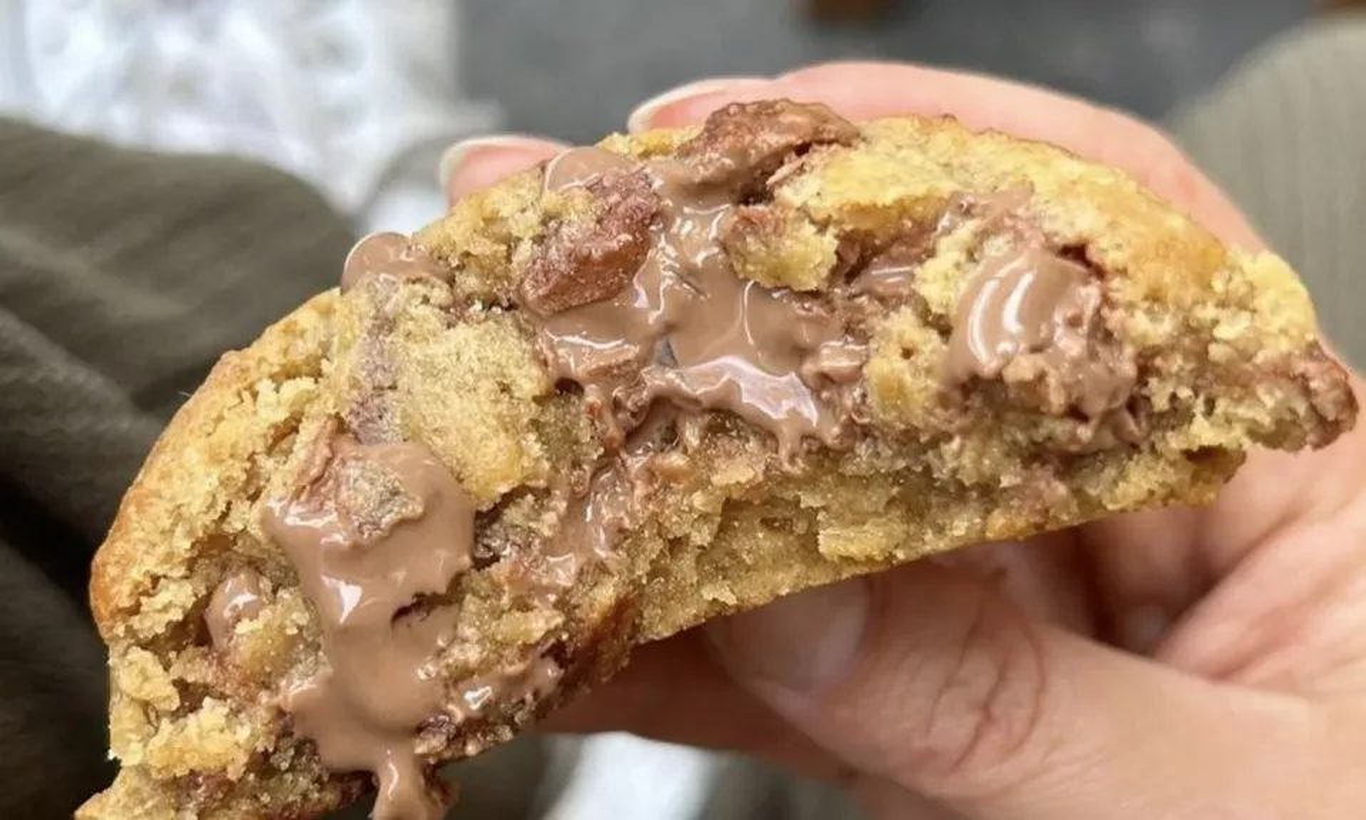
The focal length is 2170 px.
**Question:** From the camera, how far is the chocolate chunk at (759,141)? Tell me briefly.
**Answer:** Somewhere near 192 mm.

